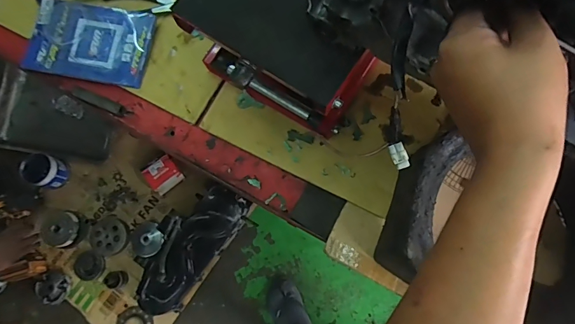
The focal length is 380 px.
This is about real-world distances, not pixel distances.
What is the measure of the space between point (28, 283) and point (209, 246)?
2.017 feet

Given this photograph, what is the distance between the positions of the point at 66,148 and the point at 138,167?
0.238 m

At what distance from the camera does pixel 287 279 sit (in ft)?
4.041

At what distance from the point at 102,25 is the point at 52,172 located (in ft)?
2.910

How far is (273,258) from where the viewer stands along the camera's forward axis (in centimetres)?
124.3

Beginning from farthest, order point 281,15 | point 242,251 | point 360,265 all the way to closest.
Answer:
point 242,251 > point 360,265 > point 281,15

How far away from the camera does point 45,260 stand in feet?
4.352

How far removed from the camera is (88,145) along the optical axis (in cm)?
137.7

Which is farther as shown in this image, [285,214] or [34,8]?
[34,8]

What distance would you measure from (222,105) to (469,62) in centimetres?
44.2

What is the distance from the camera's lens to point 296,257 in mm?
1239

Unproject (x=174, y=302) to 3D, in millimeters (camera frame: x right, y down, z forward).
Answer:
(-342, 427, 1200)

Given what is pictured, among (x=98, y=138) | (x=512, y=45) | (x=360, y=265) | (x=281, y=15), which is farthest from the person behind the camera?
(x=98, y=138)

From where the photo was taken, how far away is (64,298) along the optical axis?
4.298 ft

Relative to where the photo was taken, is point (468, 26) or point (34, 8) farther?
point (34, 8)

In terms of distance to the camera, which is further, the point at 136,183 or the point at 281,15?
the point at 136,183

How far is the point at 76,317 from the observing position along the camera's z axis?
137.6cm

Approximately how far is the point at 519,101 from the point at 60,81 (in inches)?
26.63

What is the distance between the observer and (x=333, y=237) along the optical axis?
1.811 ft

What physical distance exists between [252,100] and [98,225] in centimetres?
96.2

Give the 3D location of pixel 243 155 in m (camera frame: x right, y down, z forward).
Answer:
(-0.067, -0.010, 0.608)

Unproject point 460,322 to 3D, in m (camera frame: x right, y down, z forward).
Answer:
(0.096, 0.089, 0.206)

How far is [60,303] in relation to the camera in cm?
133.6
